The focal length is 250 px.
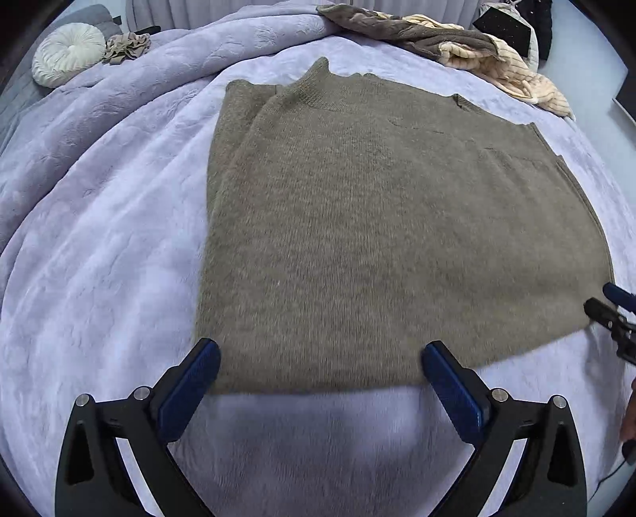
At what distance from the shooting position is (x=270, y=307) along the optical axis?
4.62 inches

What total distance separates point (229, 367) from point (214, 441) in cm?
4.0

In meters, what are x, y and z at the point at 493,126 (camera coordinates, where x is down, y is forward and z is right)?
(-0.185, 0.214, 0.220)

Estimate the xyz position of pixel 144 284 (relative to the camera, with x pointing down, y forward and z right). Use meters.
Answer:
(0.008, 0.120, -0.106)

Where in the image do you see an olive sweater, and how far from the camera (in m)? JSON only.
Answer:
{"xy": [390, 238], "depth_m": 0.136}

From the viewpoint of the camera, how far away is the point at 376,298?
124mm

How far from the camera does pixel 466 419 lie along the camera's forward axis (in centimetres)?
6.2

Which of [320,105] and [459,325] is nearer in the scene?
[459,325]

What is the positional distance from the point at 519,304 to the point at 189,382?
0.641 feet

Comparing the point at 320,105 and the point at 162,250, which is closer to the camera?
the point at 162,250

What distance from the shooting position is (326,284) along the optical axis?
0.12 metres

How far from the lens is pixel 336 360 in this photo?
11.1 centimetres

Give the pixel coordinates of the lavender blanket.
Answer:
[99,278]

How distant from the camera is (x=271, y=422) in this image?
9.7 centimetres

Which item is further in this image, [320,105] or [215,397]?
[320,105]

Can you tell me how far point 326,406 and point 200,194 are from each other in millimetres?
150

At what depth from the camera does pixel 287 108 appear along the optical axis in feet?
0.58

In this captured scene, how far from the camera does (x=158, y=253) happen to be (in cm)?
12.9

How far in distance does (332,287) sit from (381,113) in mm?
180
